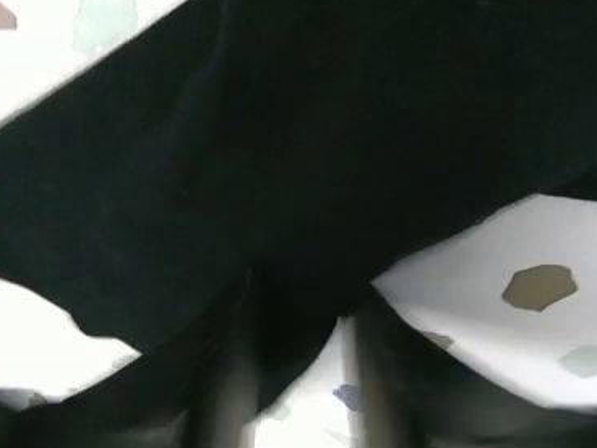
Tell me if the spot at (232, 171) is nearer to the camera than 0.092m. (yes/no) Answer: no
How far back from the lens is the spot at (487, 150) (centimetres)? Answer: 11.6
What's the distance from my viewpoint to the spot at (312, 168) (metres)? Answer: 0.129
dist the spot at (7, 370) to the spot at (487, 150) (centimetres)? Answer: 18.3
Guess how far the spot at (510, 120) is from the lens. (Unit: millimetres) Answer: 112
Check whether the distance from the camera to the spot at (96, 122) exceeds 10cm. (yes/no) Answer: yes
